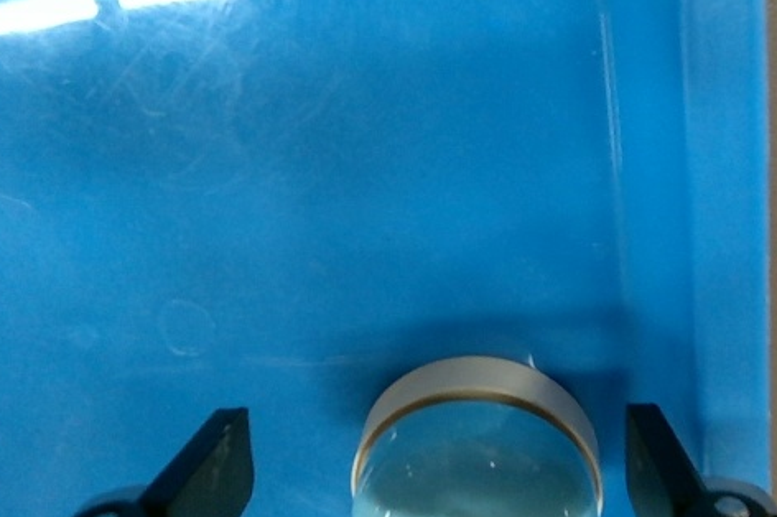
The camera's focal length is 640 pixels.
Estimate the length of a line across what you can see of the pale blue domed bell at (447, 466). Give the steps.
True size ≈ 5.9 cm
Opposite edges: (353, 466), (600, 466)
Apparent size = 600 - 353 = 247 px
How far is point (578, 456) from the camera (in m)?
0.146
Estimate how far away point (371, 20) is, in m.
0.140
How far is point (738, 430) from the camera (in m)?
0.129
